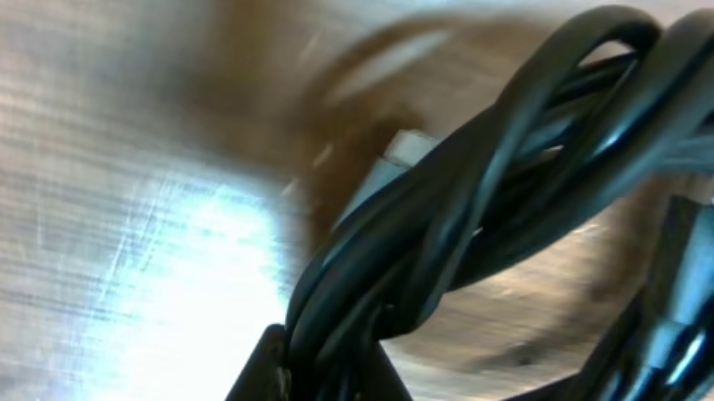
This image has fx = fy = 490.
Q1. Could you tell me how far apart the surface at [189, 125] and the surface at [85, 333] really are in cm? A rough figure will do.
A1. 6cm

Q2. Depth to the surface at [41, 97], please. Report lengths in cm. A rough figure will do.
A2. 10cm

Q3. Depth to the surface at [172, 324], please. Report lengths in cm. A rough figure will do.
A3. 12cm

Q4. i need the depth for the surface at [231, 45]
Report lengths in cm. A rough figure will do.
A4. 10cm

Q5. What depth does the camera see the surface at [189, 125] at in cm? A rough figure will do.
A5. 10cm

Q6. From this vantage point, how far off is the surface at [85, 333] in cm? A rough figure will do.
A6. 12cm

